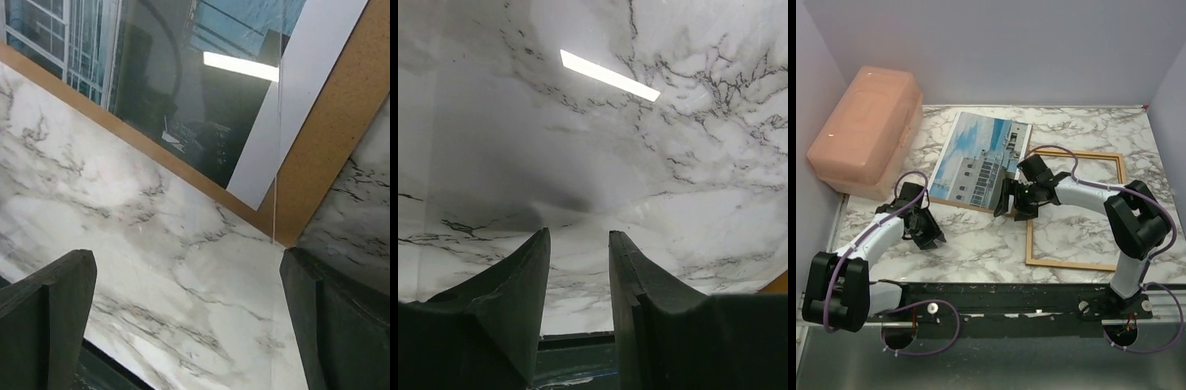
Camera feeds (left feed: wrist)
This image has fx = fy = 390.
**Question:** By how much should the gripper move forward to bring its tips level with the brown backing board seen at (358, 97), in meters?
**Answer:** 0.009 meters

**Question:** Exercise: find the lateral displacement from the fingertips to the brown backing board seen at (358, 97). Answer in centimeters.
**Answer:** 4.9 centimeters right

